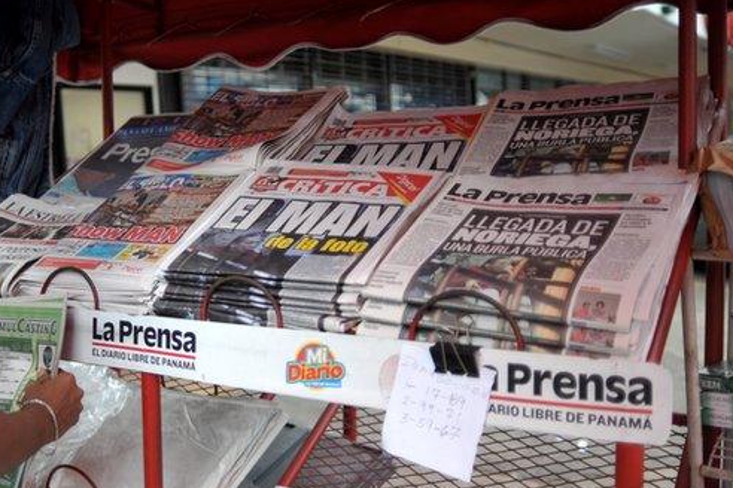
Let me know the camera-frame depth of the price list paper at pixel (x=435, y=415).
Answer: Roughly 1109mm.
